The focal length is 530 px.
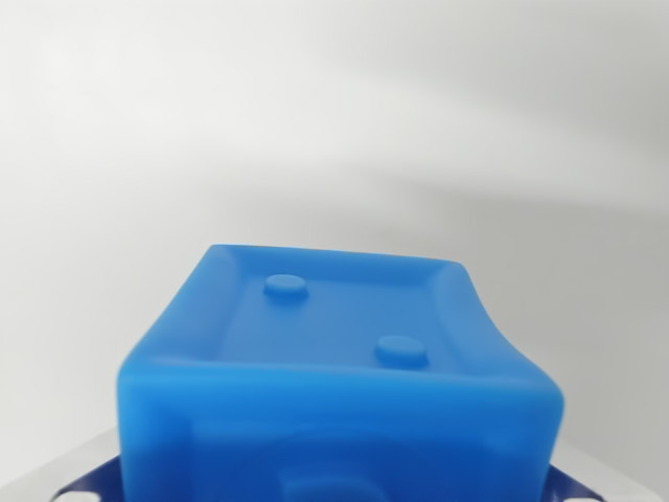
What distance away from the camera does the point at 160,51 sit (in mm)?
188

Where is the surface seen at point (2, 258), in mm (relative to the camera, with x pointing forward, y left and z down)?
(209, 133, 2)

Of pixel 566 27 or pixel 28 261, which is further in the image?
pixel 28 261

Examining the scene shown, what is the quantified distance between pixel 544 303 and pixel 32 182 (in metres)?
0.204

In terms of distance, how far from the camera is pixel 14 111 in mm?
194

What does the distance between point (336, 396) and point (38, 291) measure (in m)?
0.189

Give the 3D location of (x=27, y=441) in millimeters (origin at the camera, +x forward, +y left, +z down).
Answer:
(233, 137, 83)

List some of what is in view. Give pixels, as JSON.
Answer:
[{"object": "single blue cube", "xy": [335, 366]}]

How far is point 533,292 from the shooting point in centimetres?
21.4

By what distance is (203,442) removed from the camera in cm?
7.0

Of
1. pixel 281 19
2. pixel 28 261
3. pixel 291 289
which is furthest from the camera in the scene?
pixel 28 261

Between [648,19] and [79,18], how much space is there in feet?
0.650

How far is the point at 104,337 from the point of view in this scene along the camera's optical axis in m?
0.219

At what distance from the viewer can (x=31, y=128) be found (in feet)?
0.642

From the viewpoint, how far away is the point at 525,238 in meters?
0.207

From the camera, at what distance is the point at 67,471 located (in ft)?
0.266

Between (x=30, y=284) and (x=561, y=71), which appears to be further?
(x=30, y=284)
